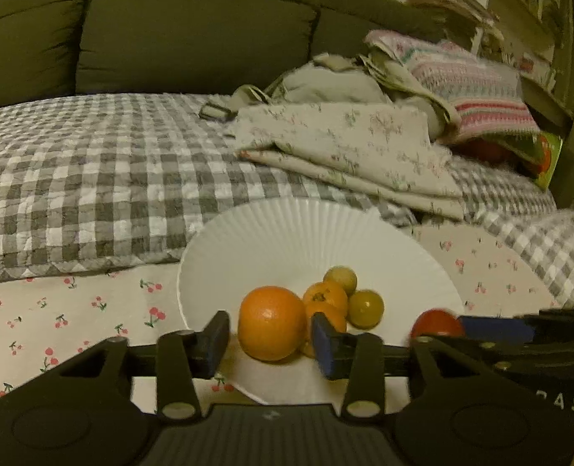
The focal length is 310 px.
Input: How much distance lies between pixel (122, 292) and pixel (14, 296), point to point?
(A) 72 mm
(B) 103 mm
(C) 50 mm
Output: (B)
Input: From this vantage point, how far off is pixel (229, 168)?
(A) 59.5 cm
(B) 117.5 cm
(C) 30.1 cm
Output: (C)
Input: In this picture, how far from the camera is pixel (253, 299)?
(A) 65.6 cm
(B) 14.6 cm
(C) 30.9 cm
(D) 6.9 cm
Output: (B)
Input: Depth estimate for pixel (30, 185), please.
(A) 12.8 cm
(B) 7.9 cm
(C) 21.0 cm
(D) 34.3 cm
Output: (C)
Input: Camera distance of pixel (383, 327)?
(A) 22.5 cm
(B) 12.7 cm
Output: (A)
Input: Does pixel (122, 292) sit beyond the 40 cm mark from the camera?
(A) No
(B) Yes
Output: (A)
